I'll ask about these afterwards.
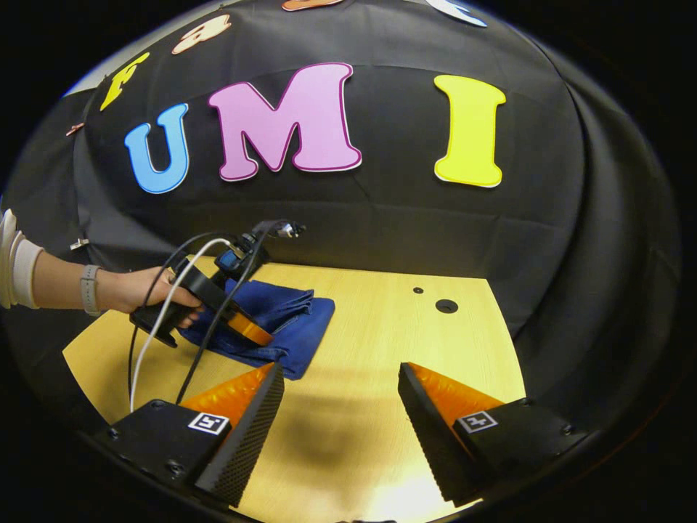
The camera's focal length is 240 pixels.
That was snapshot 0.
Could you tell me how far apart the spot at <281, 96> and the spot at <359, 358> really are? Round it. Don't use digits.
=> sixty-four centimetres
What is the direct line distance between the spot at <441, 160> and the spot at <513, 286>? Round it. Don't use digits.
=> forty-four centimetres
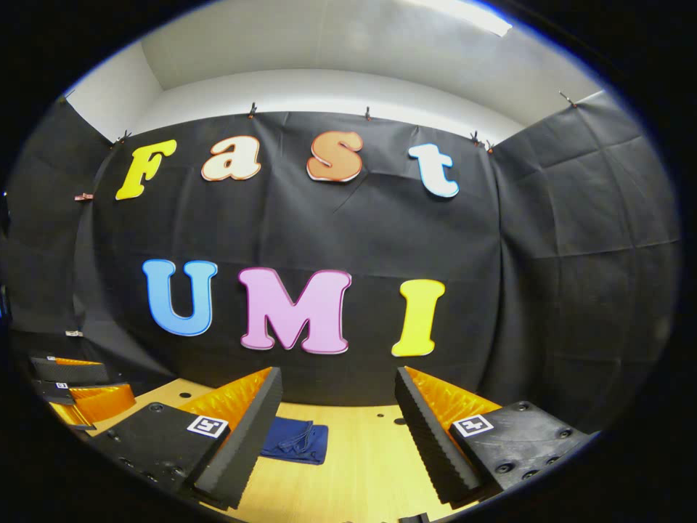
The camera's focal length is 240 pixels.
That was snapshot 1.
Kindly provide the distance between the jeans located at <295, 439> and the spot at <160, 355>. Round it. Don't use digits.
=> seventy-two centimetres
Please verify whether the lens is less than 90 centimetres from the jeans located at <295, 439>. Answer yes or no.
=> yes
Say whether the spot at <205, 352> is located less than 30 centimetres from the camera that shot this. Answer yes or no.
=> no
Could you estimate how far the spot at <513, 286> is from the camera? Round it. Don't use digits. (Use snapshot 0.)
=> fifty-four centimetres
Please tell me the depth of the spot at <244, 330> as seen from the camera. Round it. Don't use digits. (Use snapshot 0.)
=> thirty-three centimetres
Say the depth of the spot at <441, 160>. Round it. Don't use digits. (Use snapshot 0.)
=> forty-one centimetres
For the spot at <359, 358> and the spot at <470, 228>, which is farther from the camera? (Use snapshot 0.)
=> the spot at <470, 228>
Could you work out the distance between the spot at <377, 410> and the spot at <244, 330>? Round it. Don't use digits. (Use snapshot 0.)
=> twenty-six centimetres
